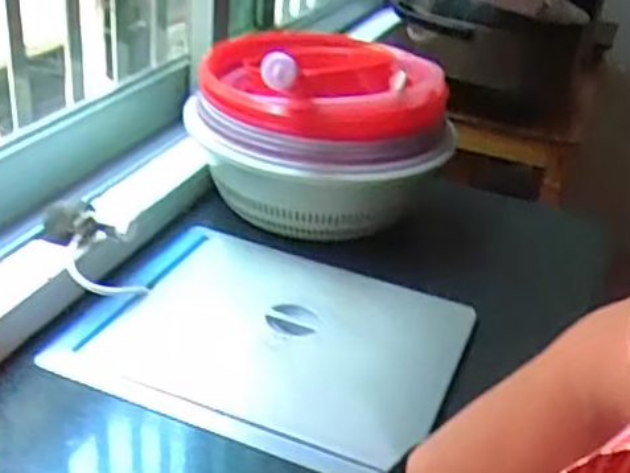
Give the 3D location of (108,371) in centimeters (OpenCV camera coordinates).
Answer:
(-17.7, 11.6, 66.3)

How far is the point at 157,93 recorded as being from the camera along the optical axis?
102.0cm

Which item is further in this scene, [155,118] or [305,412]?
[155,118]

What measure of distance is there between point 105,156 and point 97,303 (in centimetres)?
29.8

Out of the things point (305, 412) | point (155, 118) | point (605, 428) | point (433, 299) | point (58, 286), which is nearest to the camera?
point (605, 428)

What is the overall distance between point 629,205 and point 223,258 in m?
1.00

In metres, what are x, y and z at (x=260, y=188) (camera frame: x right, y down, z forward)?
(-0.059, -0.053, 0.839)

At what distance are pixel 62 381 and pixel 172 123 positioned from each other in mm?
486

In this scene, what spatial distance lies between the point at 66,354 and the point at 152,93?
43.4 centimetres

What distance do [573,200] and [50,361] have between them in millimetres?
1113

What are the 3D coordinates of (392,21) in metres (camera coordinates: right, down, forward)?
(0.160, -0.441, 1.569)

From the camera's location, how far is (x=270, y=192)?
0.84m

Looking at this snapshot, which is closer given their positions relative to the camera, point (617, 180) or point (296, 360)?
point (296, 360)

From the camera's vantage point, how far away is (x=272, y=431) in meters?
0.62

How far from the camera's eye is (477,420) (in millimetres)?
433

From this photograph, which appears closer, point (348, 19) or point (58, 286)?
point (58, 286)

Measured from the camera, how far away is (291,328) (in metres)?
0.73

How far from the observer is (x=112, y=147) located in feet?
3.19

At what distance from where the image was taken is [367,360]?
702 mm

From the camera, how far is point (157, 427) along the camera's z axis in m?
0.63

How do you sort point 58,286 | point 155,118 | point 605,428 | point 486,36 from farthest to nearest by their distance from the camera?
point 486,36 → point 155,118 → point 58,286 → point 605,428

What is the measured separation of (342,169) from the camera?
800 millimetres

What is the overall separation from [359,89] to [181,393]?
0.39m
